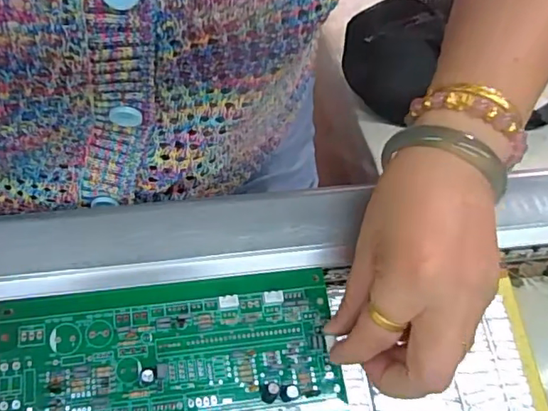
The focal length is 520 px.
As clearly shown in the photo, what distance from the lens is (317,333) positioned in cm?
28.8

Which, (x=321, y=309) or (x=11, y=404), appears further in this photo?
(x=321, y=309)

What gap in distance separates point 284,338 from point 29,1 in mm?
202

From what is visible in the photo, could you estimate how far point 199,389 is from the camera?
0.267m

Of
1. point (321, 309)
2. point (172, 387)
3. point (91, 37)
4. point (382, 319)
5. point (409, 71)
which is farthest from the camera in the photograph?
point (409, 71)

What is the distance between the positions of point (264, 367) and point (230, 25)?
17.3 centimetres

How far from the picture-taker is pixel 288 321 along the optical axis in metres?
0.290

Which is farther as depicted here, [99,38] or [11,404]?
[11,404]

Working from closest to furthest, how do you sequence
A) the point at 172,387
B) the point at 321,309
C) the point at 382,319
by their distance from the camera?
the point at 382,319
the point at 172,387
the point at 321,309

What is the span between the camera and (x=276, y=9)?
23.7cm

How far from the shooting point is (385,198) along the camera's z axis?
0.266 metres

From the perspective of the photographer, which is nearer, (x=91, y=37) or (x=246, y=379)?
(x=91, y=37)

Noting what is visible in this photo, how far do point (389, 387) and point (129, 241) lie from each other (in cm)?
15.4

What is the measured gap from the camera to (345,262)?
309 millimetres

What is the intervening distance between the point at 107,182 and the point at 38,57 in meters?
0.097

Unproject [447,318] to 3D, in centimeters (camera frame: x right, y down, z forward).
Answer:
(7.2, 4.9, 23.0)

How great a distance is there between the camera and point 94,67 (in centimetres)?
22.6

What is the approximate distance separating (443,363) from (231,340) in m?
0.109

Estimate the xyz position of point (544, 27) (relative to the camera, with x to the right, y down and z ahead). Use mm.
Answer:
(144, -96, 303)

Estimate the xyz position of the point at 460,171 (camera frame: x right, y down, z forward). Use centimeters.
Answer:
(8.8, -1.6, 26.2)

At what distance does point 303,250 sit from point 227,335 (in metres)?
0.066

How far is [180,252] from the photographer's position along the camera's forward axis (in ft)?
0.934

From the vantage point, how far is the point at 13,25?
0.636 feet
